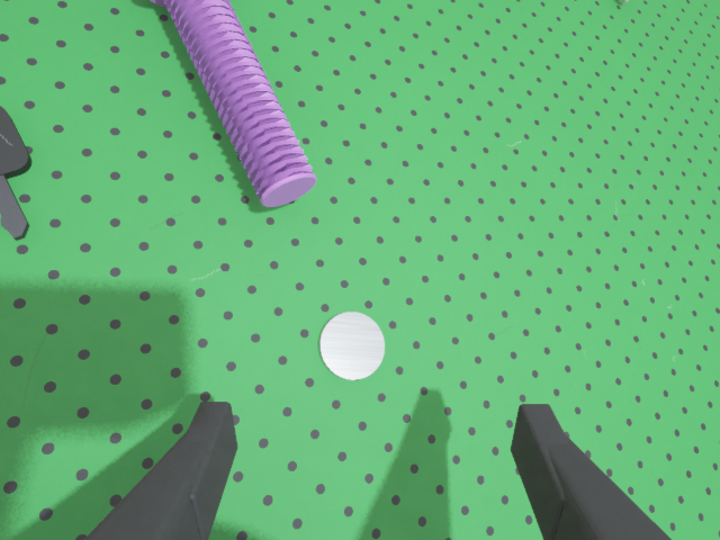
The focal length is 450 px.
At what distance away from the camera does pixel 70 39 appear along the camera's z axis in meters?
0.148

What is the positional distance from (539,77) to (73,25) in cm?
19.4

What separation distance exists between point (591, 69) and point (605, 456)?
7.28 inches

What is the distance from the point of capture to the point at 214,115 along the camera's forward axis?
0.515ft

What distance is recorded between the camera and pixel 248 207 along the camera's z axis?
5.97 inches

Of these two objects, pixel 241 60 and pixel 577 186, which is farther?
pixel 577 186

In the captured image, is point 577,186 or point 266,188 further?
point 577,186

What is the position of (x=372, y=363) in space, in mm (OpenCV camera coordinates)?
(4, 31, 148)

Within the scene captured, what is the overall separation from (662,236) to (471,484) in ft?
0.493

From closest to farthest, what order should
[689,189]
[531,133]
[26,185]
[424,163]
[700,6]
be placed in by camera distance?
[26,185], [424,163], [531,133], [689,189], [700,6]

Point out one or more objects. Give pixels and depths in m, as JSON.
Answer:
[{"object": "coin", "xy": [351, 345], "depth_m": 0.148}, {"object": "bolt", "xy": [243, 99], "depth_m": 0.136}]

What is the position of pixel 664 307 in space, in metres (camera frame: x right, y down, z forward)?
(0.136, 0.017, 0.200)

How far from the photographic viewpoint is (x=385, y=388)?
150 mm

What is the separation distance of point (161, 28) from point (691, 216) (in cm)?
25.1

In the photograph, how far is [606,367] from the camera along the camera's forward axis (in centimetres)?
18.1

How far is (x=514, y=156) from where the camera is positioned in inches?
7.71

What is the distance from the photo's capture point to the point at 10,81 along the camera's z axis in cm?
13.9

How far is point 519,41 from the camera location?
8.56 inches
